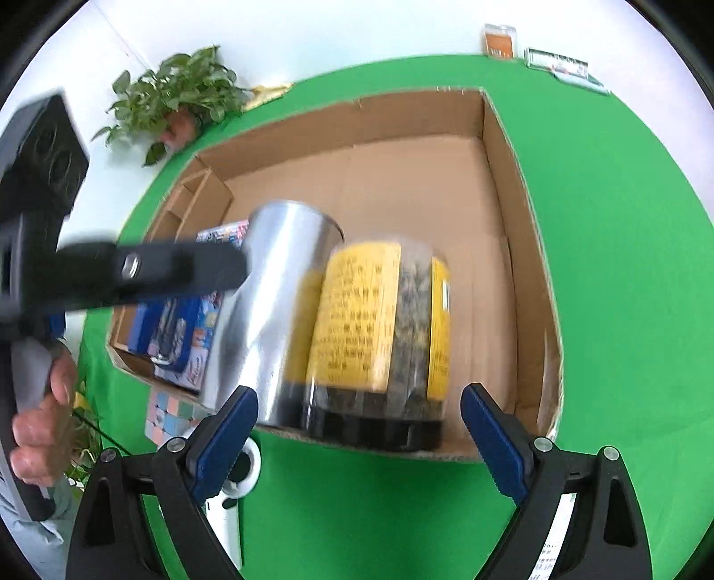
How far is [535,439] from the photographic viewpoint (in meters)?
0.07

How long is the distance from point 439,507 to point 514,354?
0.13m

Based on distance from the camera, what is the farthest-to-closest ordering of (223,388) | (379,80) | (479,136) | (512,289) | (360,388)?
(379,80), (479,136), (512,289), (223,388), (360,388)

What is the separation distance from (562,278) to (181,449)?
27.9 cm

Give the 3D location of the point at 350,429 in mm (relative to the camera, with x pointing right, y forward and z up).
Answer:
(-5, 128, -59)

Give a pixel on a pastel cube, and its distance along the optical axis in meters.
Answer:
(162,415), 0.197 meters

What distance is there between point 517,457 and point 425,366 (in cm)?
7.7

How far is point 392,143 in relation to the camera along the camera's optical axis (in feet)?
0.99

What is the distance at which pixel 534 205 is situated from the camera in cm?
23.1

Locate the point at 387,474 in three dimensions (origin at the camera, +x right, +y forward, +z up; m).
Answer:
(0.021, 0.182, -0.125)

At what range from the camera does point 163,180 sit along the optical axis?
0.62 m

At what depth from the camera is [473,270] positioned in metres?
0.21

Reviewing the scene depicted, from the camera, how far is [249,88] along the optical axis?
610 mm

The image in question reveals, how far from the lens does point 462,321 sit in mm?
198

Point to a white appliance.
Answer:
(237, 473)

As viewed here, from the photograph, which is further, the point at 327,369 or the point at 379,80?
the point at 379,80

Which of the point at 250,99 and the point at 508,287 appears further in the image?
the point at 250,99

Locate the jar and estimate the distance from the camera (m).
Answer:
(375, 321), 0.139 m

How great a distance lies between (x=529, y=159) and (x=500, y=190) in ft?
0.38

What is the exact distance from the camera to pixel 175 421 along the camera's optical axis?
191mm

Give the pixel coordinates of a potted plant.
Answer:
(179, 98)
